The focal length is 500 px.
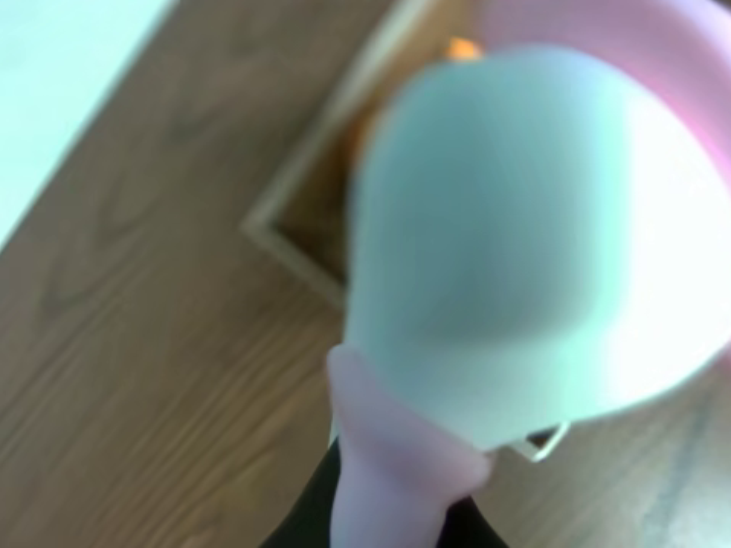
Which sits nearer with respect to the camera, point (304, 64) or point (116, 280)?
point (304, 64)

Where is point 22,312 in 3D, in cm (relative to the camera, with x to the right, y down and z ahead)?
(-31.8, 3.5, 46.4)

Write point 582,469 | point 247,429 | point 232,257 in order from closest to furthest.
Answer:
point 582,469 → point 247,429 → point 232,257

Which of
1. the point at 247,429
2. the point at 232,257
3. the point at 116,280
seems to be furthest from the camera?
the point at 116,280

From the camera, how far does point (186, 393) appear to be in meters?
0.386

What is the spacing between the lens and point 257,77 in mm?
414

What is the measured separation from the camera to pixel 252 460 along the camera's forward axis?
1.173 feet

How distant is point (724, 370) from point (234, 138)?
0.377 meters

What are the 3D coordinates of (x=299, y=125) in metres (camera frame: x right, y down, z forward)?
(-0.051, -0.116, 0.391)

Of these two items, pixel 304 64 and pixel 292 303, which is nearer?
pixel 292 303

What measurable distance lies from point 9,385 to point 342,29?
42.8 centimetres

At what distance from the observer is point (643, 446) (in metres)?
0.274

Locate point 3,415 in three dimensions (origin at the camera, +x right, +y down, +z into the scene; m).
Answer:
(-0.325, 0.128, 0.450)

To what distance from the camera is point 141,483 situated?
15.26 inches

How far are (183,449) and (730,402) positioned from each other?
362 millimetres

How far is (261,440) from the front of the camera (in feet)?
1.173

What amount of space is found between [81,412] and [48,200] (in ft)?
0.671

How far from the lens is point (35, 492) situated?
1.390 feet

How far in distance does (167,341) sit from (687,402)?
364mm

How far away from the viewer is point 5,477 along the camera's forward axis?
438 mm

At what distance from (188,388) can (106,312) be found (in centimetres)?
11.0

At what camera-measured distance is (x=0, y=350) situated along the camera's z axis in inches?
18.33
